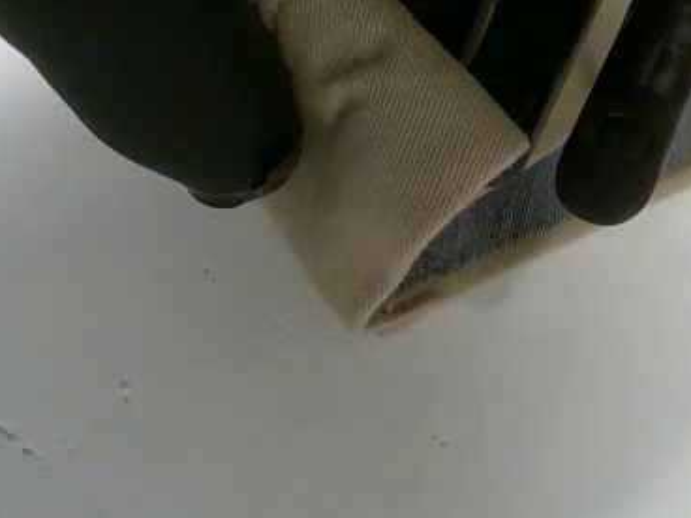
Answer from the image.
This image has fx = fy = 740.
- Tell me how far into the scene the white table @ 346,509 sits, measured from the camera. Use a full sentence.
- The white table @ 346,509 appears at a camera distance of 12.4 cm.
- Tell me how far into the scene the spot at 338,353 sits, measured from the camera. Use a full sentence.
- The spot at 338,353 appears at a camera distance of 13.0 cm.
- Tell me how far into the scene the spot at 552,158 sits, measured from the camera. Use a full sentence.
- The spot at 552,158 appears at a camera distance of 15.4 cm.
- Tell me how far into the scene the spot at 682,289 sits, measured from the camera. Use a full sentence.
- The spot at 682,289 appears at a camera distance of 15.5 cm.
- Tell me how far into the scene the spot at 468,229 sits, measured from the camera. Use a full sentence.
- The spot at 468,229 appears at a camera distance of 14.4 cm.
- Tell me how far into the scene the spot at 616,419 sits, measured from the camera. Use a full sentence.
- The spot at 616,419 appears at a camera distance of 14.2 cm.
